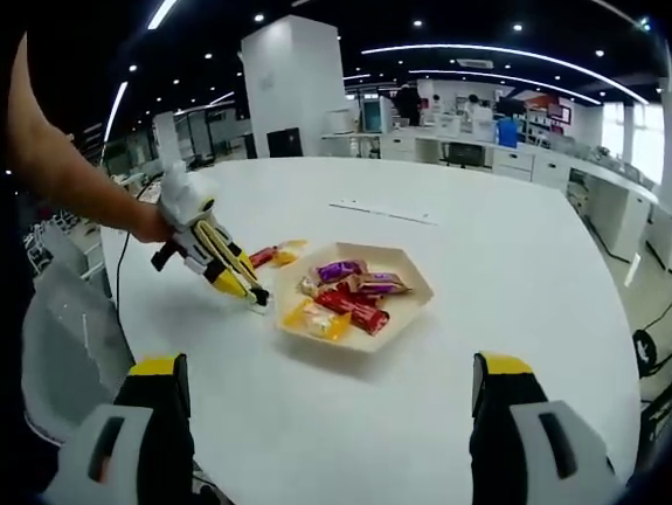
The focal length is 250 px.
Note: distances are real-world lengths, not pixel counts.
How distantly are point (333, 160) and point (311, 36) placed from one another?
268.0 cm

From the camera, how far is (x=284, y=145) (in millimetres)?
2811

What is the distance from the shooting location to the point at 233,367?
252 millimetres

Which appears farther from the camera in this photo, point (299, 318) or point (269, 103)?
point (269, 103)

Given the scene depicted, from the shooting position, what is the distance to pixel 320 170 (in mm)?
1059

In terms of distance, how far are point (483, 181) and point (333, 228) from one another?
63.5cm

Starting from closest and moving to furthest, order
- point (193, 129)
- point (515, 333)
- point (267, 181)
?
point (515, 333)
point (267, 181)
point (193, 129)

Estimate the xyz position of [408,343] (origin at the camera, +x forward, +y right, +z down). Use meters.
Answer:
(0.266, 0.085, 0.106)

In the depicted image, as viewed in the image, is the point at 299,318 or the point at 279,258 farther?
the point at 279,258

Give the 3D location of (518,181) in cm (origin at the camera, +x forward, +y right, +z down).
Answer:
(77.2, 74.6, -28.4)

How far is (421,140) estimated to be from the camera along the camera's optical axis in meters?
2.275

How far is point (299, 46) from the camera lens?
2.274 metres

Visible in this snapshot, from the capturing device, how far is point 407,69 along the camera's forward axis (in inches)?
188.68

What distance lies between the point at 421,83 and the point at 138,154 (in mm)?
7394

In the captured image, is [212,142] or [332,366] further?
[212,142]

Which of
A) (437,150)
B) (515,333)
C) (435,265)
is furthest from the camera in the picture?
(437,150)

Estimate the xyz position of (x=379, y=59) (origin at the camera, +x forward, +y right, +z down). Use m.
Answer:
(4.545, 1.077, -4.681)

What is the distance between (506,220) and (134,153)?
6.891 meters

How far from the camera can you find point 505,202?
59.1 cm

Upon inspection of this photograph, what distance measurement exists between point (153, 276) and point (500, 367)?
1.945ft

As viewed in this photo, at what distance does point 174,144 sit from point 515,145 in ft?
21.836

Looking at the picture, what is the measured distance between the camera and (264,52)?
7.935 ft

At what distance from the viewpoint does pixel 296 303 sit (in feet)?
1.083
